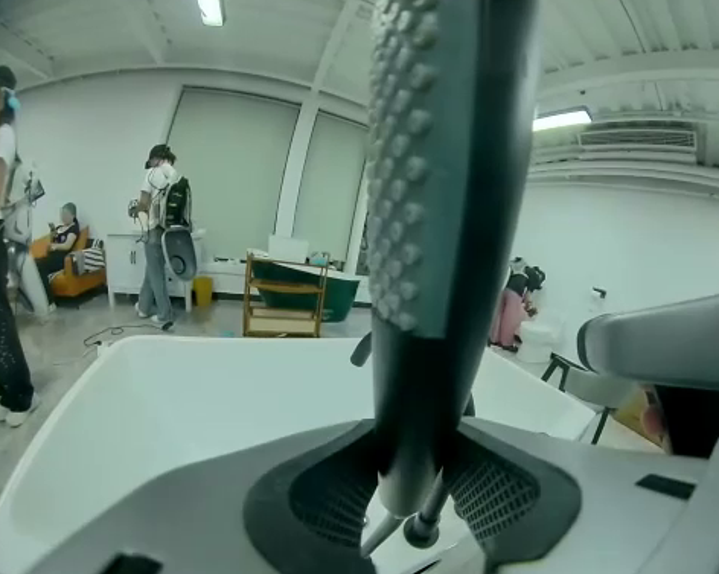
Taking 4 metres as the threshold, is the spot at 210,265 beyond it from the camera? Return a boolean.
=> false
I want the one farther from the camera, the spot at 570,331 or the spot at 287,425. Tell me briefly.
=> I think the spot at 570,331.
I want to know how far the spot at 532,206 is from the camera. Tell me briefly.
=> Looks like 2.74 metres.
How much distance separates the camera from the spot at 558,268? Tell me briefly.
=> Depth: 2.33 metres.
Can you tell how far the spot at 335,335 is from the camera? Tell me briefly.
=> About 2.23 metres from the camera.
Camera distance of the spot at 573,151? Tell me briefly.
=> The depth is 1.85 metres.
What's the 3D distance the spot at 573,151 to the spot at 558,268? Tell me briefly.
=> Close to 1.52 metres.
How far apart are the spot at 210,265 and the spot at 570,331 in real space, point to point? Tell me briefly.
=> It comes to 4.39 metres.
